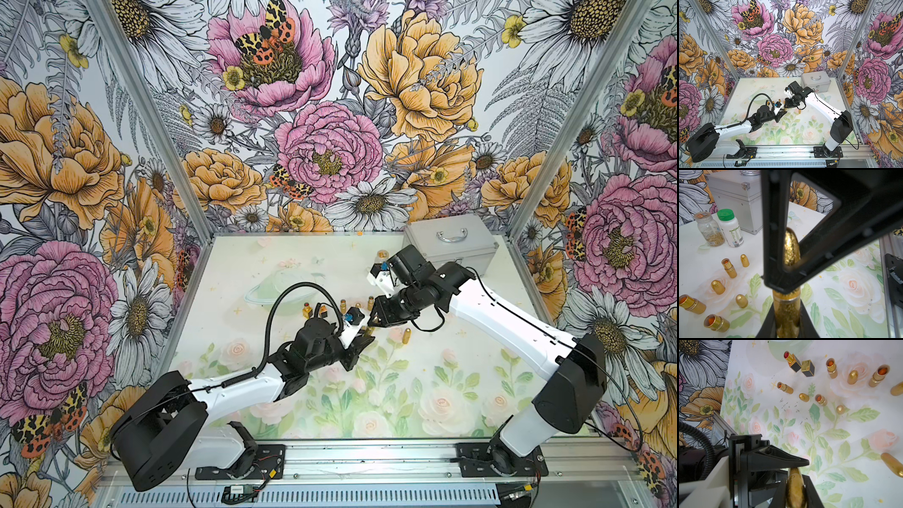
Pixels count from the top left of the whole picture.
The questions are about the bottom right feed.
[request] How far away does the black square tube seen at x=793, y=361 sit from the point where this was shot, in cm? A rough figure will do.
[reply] Roughly 25cm from the viewpoint.
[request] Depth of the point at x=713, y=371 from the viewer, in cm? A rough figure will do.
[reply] Somewhere near 50cm.
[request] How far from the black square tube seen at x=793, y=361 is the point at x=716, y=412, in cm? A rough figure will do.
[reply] 55cm or so.
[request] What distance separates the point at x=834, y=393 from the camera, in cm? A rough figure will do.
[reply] Its depth is about 24cm.
